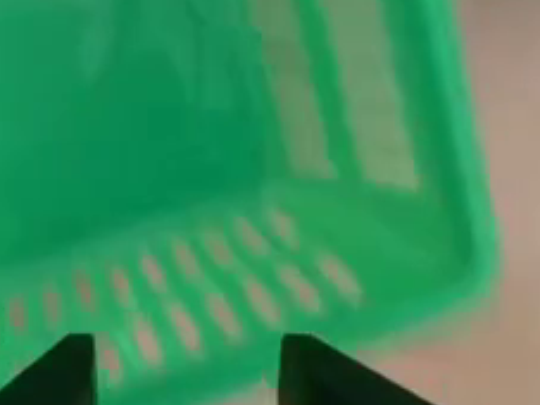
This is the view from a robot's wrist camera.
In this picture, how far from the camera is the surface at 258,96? Roughly 6.8 in from the viewpoint.
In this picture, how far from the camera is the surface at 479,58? Roughly 7.5 in from the viewpoint.
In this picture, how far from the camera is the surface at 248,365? Roughly 5.2 in from the viewpoint.
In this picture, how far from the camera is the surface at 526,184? Roughly 8.0 in from the viewpoint.
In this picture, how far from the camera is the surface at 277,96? Roughly 6.8 in from the viewpoint.
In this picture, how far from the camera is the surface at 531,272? Roughly 8.2 in from the viewpoint.
